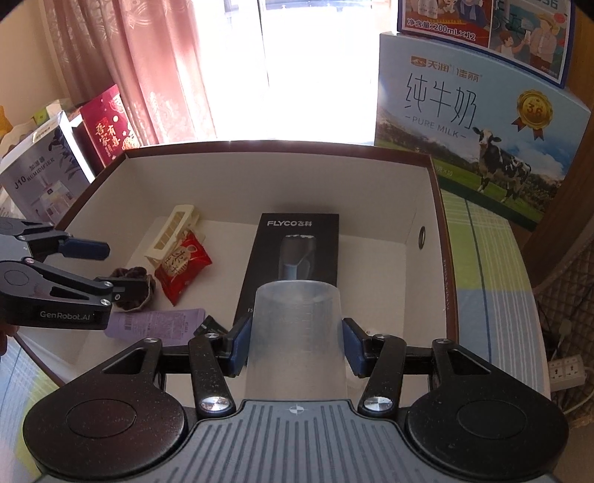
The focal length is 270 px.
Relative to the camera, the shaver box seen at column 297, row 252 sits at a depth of 25 centimeters.
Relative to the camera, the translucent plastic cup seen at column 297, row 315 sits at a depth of 13 centimeters.
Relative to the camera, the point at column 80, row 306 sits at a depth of 12 centimeters.
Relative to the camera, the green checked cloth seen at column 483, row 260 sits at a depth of 27 centimeters.
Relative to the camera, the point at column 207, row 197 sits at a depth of 31 centimeters.
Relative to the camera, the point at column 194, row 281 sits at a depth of 29 centimeters.
